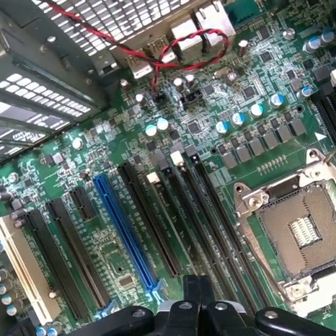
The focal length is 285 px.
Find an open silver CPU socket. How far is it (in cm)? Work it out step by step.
Pixel: (304, 231)
Opposite edges: (282, 179), (335, 297)
Span in the image = √((335 - 282)² + (297 - 179)²) = 129 px
True span ≈ 8.9 cm
Depth = focal length · true span / span in the image = 285 · 8.9 / 129 = 19.7 cm
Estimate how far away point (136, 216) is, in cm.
21.3
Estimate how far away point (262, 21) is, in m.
0.198
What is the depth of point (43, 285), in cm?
21.5
